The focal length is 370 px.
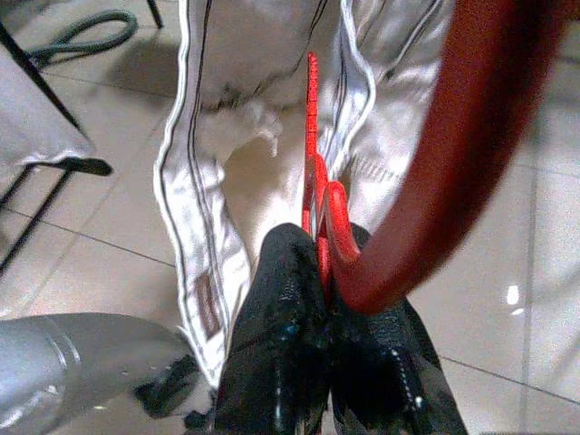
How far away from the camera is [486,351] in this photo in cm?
70.0

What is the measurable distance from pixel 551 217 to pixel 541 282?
163 mm

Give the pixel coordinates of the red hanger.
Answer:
[319,217]

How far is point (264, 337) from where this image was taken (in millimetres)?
58

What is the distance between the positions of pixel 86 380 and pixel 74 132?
3.027 feet

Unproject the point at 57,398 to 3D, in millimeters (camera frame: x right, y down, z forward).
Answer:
(-184, 146, 293)

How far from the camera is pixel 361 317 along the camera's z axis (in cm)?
6.2

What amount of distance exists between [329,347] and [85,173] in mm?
1160

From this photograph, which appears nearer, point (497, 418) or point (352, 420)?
point (352, 420)

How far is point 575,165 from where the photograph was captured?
87.5 centimetres

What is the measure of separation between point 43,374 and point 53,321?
0.167 feet

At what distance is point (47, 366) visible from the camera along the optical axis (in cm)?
28.7

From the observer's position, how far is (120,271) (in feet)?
2.866

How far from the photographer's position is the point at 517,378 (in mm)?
671

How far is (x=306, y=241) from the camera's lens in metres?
0.079

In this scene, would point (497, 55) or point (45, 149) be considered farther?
point (45, 149)

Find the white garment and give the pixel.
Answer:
(236, 108)

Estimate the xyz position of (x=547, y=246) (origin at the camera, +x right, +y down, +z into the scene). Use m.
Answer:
(0.561, 0.066, 0.788)

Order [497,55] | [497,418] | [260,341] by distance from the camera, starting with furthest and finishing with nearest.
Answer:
1. [497,418]
2. [260,341]
3. [497,55]
